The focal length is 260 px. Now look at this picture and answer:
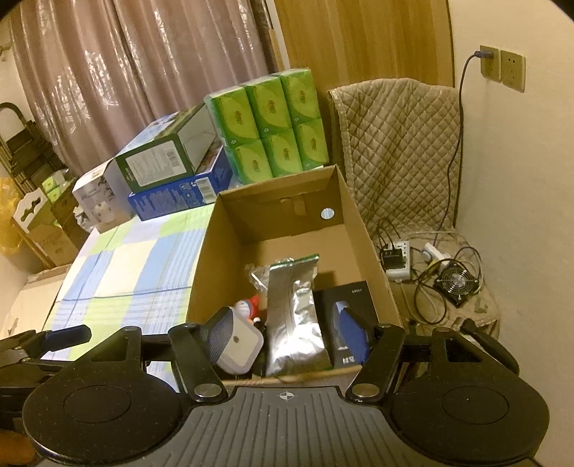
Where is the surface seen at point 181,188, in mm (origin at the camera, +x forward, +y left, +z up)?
(645, 269, 157)

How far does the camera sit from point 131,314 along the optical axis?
18.61 inches

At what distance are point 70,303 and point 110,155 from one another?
4.744ft

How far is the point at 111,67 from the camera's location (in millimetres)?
1102

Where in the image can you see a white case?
(239, 350)

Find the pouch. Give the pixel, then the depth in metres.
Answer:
(292, 316), 0.318 metres

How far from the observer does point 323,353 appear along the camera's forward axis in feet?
0.912

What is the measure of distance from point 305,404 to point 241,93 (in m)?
0.605

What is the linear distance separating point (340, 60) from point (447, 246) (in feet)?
2.203

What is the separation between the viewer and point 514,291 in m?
0.535

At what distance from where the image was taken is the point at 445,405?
46mm

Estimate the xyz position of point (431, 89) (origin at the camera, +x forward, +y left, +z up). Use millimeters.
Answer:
(589, -416, 456)

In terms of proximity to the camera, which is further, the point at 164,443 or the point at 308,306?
the point at 308,306

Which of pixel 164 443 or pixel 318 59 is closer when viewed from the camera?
pixel 164 443

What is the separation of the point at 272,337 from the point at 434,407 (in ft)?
0.944

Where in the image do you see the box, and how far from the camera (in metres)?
(205,259), 0.357 metres

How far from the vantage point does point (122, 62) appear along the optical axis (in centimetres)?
107.8

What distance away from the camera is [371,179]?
0.751 meters

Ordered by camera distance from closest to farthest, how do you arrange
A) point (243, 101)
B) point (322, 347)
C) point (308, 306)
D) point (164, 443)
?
point (164, 443) < point (322, 347) < point (308, 306) < point (243, 101)

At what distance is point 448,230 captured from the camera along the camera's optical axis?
836mm
